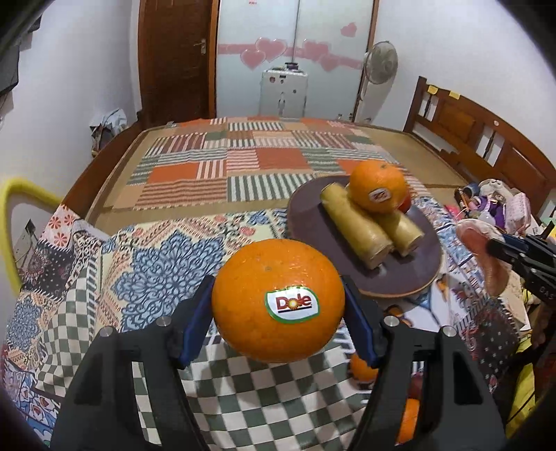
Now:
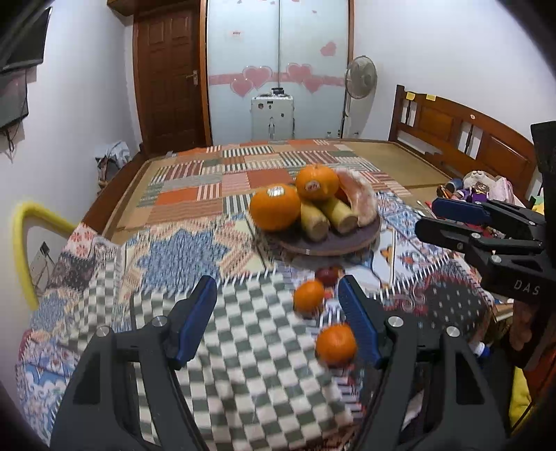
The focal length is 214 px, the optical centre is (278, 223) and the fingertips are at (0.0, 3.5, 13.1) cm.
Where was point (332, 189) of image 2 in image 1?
[402, 199]
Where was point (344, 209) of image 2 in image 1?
[410, 227]
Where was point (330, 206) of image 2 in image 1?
[392, 221]
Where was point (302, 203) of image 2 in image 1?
[356, 214]
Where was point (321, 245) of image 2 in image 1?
[381, 278]
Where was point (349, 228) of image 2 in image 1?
[410, 250]
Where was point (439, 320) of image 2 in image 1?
[484, 365]
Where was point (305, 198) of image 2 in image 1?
[362, 207]
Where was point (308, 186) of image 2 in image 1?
[373, 195]
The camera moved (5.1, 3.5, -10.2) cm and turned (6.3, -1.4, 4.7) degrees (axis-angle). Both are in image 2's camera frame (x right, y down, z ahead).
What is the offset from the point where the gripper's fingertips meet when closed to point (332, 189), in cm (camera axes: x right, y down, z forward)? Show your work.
Match in image 1: (402, 199)
Lens distortion: too large to triangulate
Depth ≈ 29.4 cm
Right of the camera ≈ 7.6 cm
Down from the camera ≈ -4.8 cm
Offset = (right, down, depth) - fingertips = (7.6, -4.8, 29.4) - (0.0, 3.5, 13.1) = (7.6, -8.3, 16.3) cm
Between the fingers? no
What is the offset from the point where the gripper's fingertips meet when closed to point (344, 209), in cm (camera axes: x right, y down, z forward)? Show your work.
Match in image 1: (410, 227)
Lens distortion: too large to triangulate
Depth ≈ 29.7 cm
Right of the camera ≈ 9.4 cm
Down from the camera ≈ -2.0 cm
Offset = (right, down, depth) - fingertips = (9.4, -2.0, 29.7) - (0.0, 3.5, 13.1) = (9.4, -5.5, 16.6) cm
Between the fingers? no
